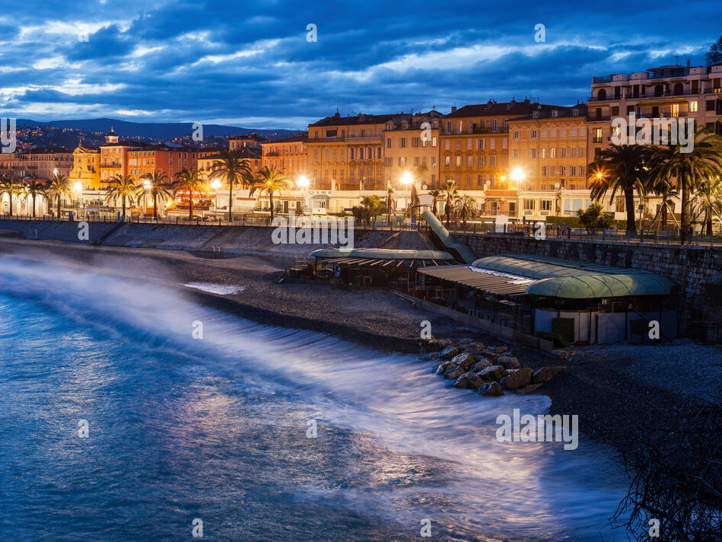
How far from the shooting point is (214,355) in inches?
1358

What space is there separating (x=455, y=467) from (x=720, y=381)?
9426 mm

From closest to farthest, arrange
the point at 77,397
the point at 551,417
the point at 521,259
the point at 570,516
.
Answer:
the point at 570,516
the point at 551,417
the point at 77,397
the point at 521,259

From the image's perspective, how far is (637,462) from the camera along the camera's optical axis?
1181 centimetres

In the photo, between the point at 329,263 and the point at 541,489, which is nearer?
the point at 541,489

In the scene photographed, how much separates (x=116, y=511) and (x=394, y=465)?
721cm

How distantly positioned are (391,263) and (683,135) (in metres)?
31.9

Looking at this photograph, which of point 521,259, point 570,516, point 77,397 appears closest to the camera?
point 570,516

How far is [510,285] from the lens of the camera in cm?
3724

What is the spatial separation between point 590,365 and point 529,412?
5128mm

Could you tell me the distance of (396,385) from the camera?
1104 inches

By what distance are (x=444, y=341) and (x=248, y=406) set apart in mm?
10357

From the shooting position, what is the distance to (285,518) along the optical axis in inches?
686

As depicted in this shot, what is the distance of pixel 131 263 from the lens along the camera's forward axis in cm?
6889

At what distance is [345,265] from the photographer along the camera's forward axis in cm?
5144

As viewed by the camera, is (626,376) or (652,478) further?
(626,376)

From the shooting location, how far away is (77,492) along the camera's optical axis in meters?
19.1

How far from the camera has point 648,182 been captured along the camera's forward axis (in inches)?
1817

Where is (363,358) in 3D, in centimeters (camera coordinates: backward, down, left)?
(-3176, 360, -8)

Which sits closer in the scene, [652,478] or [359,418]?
[652,478]

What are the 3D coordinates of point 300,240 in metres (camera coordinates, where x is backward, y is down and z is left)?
(-72.21, -2.81, 5.72)

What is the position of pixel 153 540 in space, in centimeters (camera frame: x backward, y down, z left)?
(-1653, 582, 450)

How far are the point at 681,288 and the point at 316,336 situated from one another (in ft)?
54.4
